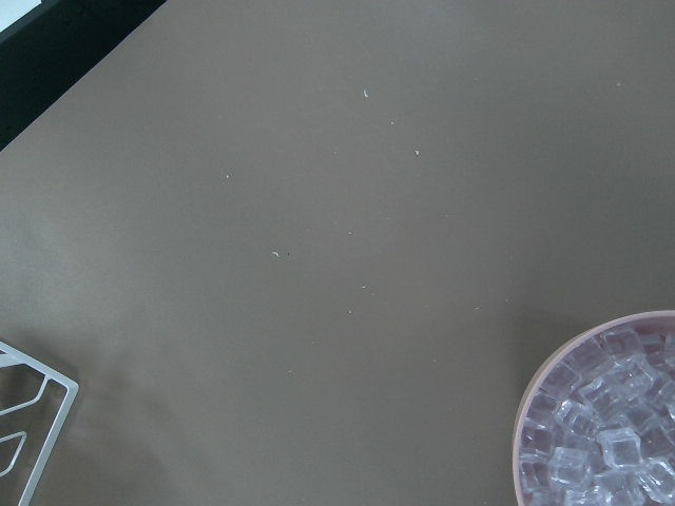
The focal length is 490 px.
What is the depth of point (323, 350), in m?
0.431
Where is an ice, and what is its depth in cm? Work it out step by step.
Position in the image: (619, 443)
Opposite edges: (617, 429), (621, 468)
Span in pixels = √((621 - 617)² + (468 - 429)²) = 39 px
True span ≈ 2.6 cm
Distance = focal length × true span / span in pixels = 490 × 2.6 / 39 = 32.7 cm
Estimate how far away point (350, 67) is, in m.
0.445
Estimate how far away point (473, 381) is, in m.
0.411
